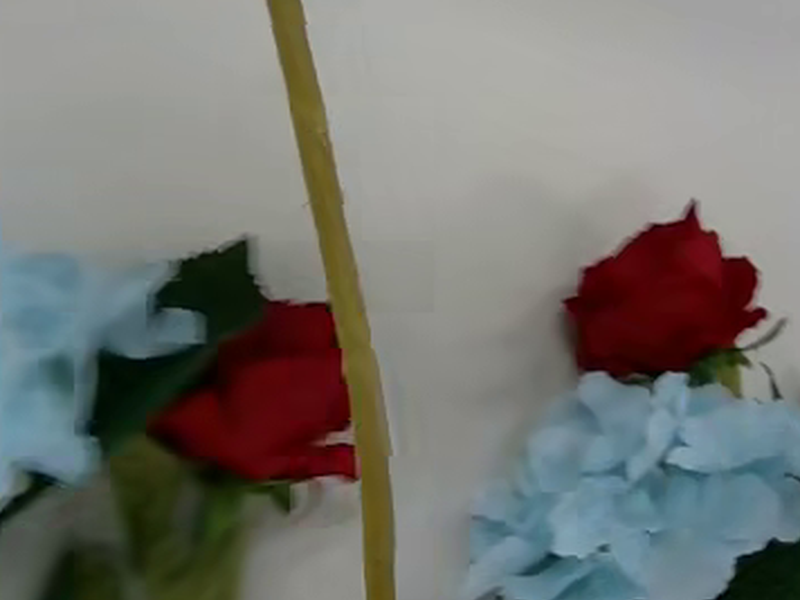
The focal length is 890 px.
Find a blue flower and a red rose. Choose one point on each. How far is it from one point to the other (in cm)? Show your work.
Blue flower: pixel (668, 495), depth ≈ 33.4 cm
Red rose: pixel (666, 295), depth ≈ 36.6 cm
Difference across the image ≈ 7.7 cm
Depth difference = 36.6 − 33.4 = 3.2 cm
Straight-line distance = √(difference across the image² + depth difference²) = √(7.7² + 3.2²) = 8.3 cm
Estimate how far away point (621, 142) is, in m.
0.462
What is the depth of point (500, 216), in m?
0.411
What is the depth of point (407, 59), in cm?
41.0
